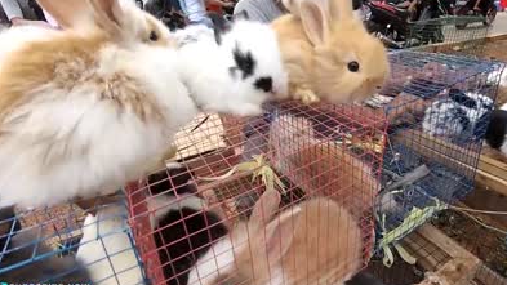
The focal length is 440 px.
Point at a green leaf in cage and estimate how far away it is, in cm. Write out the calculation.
Location: (403, 231)
Edges: (383, 263), (436, 200)
Span in the image = √((436 - 383)² + (263 - 200)²) = 82 px
Real span ≈ 12.7 cm
Distance = focal length · real span / span in the image = 440 · 12.7 / 82 = 68.1 cm
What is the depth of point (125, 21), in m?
0.460
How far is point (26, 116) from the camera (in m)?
0.394
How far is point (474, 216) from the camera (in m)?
0.808
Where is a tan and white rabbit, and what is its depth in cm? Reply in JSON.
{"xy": [330, 52], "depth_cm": 56.2}
